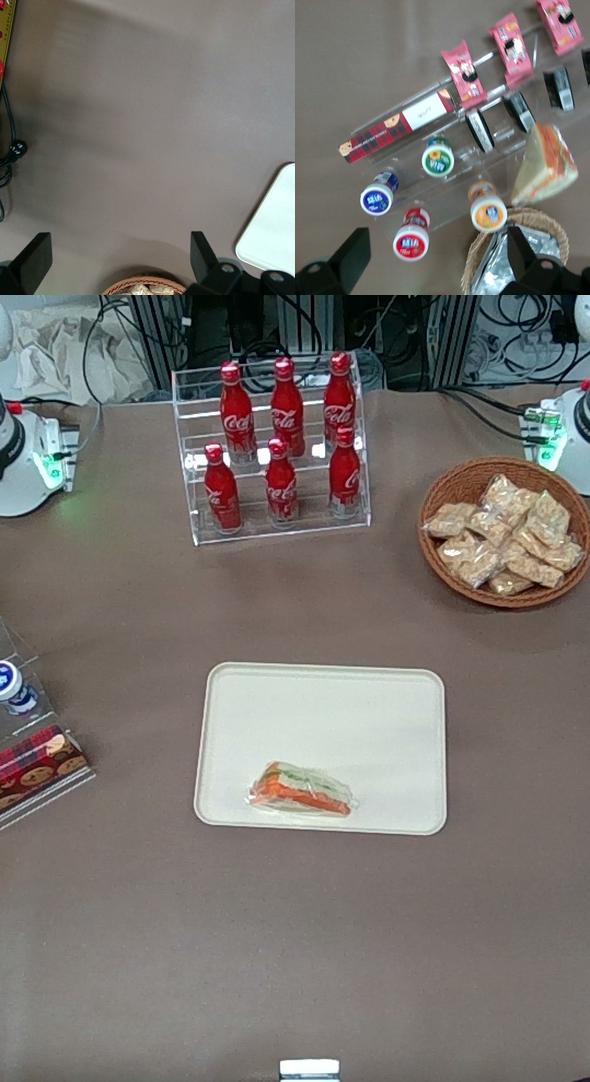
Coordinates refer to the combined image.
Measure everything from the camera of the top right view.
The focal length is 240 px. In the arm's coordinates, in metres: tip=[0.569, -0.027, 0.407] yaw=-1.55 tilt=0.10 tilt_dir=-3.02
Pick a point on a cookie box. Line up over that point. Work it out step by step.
Cookie box: at (394, 126)
Where the gripper would land: (449, 144)
Offset right in the picture ≈ -0.101 m
Offset up in the picture ≈ 0.028 m
Picture right, in the arm's axes = (cos(yaw), sin(yaw)) = (cos(-1.55), sin(-1.55)) = (0.021, -1.000)
Picture up, in the arm's axes = (-sin(yaw), cos(yaw)) = (1.000, 0.021)
Move = offset right × picture right + offset up × picture up = -0.101 × (0.021, -1.000) + 0.028 × (1.000, 0.021) = (0.026, 0.102) m
Goal = tip + move = (0.569, -0.027) + (0.026, 0.102) = (0.595, 0.075) m
Distance to move = √(0.026² + 0.102²) = 0.105 m
Lined up to begin with (within 0.02 m)? 0.105 ≥ 0.02, so no
